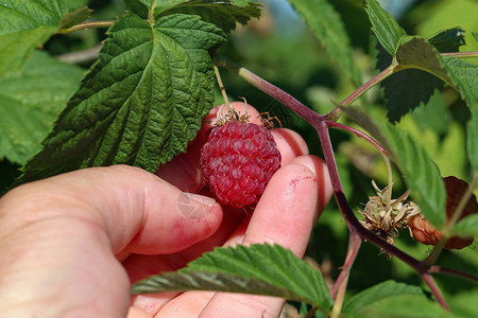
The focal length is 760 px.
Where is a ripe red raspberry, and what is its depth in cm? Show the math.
Location: (239, 162)
Edge pixels: (231, 206), (246, 123)
Apparent size = sqrt((246 - 231)^2 + (206 - 123)^2) = 84 px
Actual size: about 2.1 cm
Distance from the camera = focal length * actual size / apparent size = 760 * 2.1 / 84 = 19.0 cm
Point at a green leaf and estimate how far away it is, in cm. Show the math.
Location: (135, 99)
Edge pixels: (20, 179), (214, 27)
Apparent size = sqrt((214 - 20)^2 + (179 - 27)^2) = 246 px
Actual size: about 5.7 cm
Distance from the camera = focal length * actual size / apparent size = 760 * 5.7 / 246 = 17.6 cm
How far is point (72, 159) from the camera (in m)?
0.168
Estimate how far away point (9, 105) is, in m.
0.169
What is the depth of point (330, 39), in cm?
14.9
